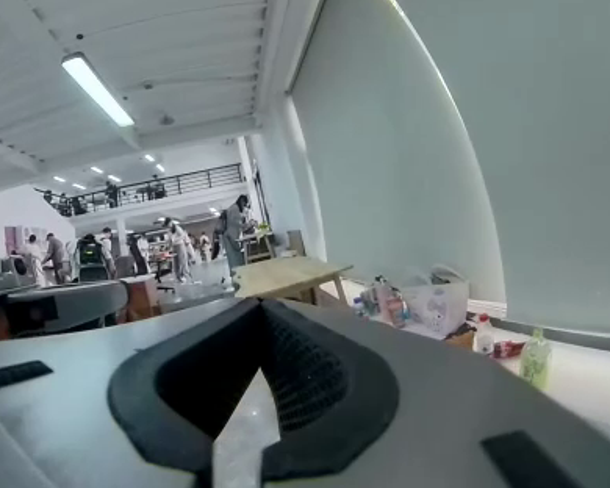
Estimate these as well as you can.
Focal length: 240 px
The real-world distance between the spot at (121,60) and the spot at (202,32) is approximately 0.83 m.
Of the spot at (432,0) and the spot at (380,166), the one farther from the camera is the spot at (380,166).
The spot at (183,119) appears at a camera distance of 2.75 m.
The spot at (276,99) sits 2.35 m from the camera.
In the depth comparison of the spot at (149,133) and the spot at (121,60), the closer one is the spot at (121,60).
The distance of the spot at (432,0) from the spot at (183,119) is about 3.24 m.
Seen from the camera, the spot at (202,32) lies at a depth of 1.37 m.
